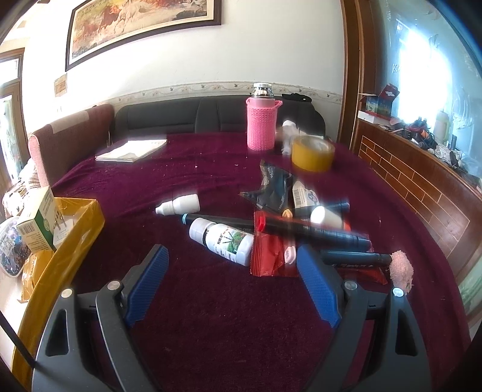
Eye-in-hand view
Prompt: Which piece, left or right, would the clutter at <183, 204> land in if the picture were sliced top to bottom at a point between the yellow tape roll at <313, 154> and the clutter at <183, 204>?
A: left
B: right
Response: A: left

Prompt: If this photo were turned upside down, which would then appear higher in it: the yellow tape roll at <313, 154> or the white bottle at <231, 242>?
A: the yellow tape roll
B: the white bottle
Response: B: the white bottle

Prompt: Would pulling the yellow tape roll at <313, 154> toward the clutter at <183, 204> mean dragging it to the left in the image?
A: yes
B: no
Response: A: yes

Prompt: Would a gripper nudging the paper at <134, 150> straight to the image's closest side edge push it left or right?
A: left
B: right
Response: A: left

